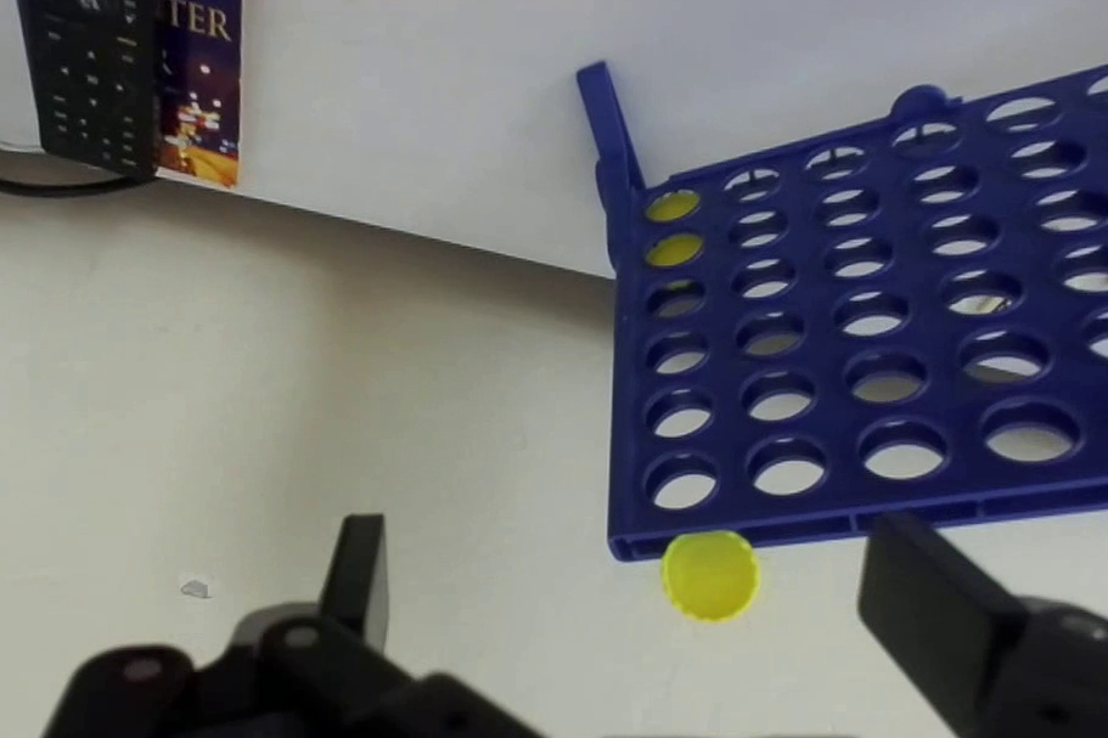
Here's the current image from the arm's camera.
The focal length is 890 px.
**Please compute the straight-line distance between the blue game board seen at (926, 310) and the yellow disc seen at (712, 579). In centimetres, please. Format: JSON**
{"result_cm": 12.0}

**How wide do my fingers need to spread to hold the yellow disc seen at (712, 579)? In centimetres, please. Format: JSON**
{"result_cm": 3.1}

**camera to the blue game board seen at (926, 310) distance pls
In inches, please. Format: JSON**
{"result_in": 12.1}

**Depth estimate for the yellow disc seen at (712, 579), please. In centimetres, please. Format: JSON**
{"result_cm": 29.0}

